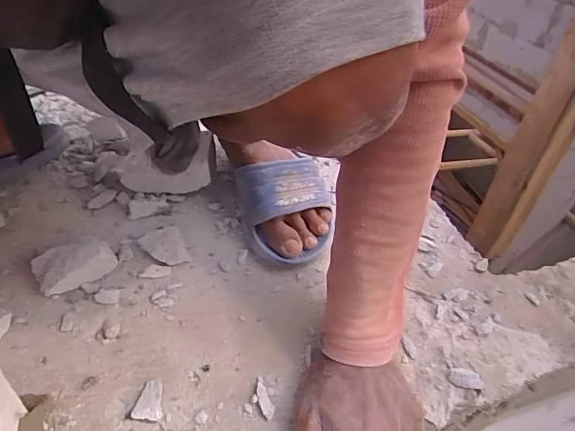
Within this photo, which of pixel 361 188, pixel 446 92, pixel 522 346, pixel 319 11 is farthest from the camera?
pixel 522 346

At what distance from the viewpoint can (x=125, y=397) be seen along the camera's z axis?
37.1 cm

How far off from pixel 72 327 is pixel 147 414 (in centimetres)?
12.2

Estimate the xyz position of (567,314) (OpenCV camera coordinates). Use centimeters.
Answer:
(31.9, 11.2, 49.4)

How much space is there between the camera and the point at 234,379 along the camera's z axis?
39.1cm

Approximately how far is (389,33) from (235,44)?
0.188 ft

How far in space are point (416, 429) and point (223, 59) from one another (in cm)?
34.6

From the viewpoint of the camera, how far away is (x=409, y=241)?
357mm

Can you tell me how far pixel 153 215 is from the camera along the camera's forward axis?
53.2 centimetres

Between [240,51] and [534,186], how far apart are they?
8.469ft

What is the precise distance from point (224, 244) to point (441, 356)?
0.265 m

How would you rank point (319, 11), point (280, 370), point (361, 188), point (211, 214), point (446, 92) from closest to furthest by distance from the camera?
point (319, 11) < point (446, 92) < point (361, 188) < point (280, 370) < point (211, 214)

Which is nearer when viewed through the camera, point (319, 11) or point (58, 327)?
point (319, 11)

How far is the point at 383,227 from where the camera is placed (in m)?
0.344

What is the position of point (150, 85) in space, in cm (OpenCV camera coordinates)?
(-6.1, -5.8, 18.8)

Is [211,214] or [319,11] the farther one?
[211,214]

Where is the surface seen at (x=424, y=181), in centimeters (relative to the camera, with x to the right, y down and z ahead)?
(10.6, -2.6, 33.6)

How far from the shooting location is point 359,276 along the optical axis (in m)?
0.357

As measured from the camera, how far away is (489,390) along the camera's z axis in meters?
0.413

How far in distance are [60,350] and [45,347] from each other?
0.56 inches

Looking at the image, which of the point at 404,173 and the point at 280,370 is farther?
the point at 280,370

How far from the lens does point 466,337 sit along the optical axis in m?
0.454

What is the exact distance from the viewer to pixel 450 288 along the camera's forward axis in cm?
49.2
